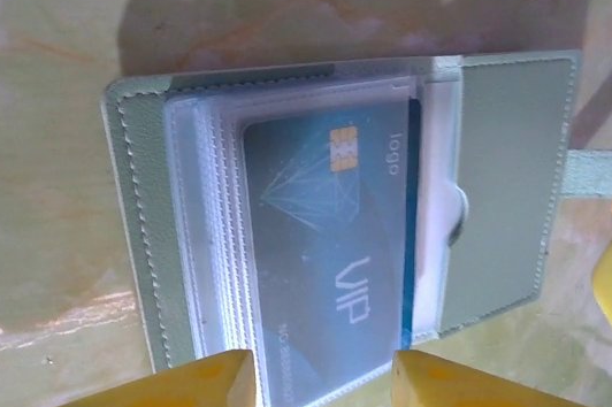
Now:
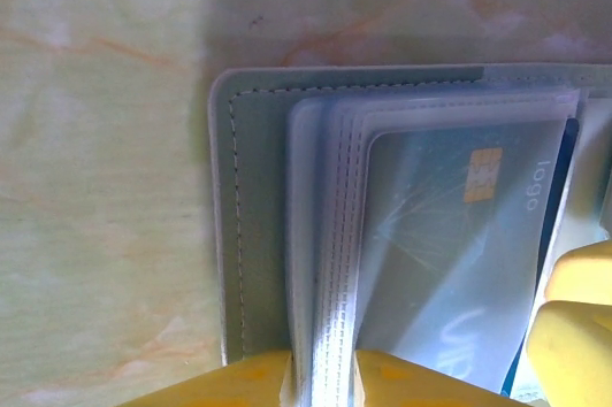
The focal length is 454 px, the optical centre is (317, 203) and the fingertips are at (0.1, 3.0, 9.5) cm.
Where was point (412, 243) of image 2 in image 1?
[294, 207]
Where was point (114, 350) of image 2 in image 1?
[56, 298]
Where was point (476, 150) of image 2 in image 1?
[334, 129]
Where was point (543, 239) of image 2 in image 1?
[409, 197]
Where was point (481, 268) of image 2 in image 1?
[359, 224]
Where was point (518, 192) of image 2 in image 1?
[379, 160]
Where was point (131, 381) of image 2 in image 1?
[73, 324]
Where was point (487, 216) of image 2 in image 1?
[355, 181]
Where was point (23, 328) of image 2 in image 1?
out of view
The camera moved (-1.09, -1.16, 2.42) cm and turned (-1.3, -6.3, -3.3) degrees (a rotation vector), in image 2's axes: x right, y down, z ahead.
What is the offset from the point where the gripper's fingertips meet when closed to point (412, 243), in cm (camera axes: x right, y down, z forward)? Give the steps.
Same point in image 1: (294, 207)
Lens distortion: small
Corrected for the turn = (294, 207) rotated by (1.3, 6.3, 3.3) degrees = (344, 197)
Disparity in x = 344 - 412 = -68 px
Pixels from centre = 344 - 317 = 27 px
Depth = (focal length * move right - pixels from centre * move ahead) / disparity = (454 * (-1.09) - 27 * 2.42) / (-68) = (-494.86 - 65.34) / (-68) = -560.2 / (-68) = 8.2 cm
Right of the camera = (x - centre x) * depth / focal length = (412 - 317) * 8.2 / 454 = 1.7 cm
Down from the camera = (y - centre y) * depth / focal length = (243 - 203) * 8.2 / 454 = 0.7 cm
Offset = (right, down, depth) - fingertips = (1.7, 0.7, 8.2) - (0.1, 3.0, 9.5) = (1.6, -2.3, -1.3) cm
Between the fingers? no
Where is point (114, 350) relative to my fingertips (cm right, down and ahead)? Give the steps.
Same point in image 1: (56, 298)
Lens distortion: small
Corrected for the turn = (56, 298) rotated by (1.3, 6.3, 3.3) degrees = (115, 270)
Disparity in y = 270 - 350 = -80 px
Pixels from centre = 270 - 203 = 67 px
Depth = (focal length * move down - pixels from centre * move ahead) / disparity = (454 * (-1.16) - 67 * 2.42) / (-80) = (-526.64 - 162.14) / (-80) = -688.78 / (-80) = 8.6 cm
Right of the camera = (x - centre x) * depth / focal length = (114 - 317) * 8.6 / 454 = -3.8 cm
Down from the camera = (y - centre y) * depth / focal length = (350 - 203) * 8.6 / 454 = 2.8 cm
Offset = (right, down, depth) - fingertips = (-3.8, 2.8, 8.6) - (0.1, 3.0, 9.5) = (-3.9, -0.2, -0.9) cm
Between the fingers? maybe
